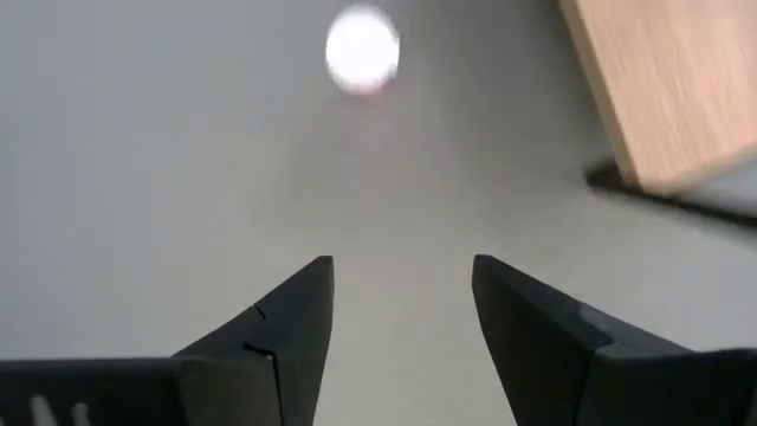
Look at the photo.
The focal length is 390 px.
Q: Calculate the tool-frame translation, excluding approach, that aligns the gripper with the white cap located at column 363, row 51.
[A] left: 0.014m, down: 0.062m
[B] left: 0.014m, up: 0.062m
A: B
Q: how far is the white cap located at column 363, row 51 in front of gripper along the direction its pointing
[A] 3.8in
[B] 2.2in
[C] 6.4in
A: B
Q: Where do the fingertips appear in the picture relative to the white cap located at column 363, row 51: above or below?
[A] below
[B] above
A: A
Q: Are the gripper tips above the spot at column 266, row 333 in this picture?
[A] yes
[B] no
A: A
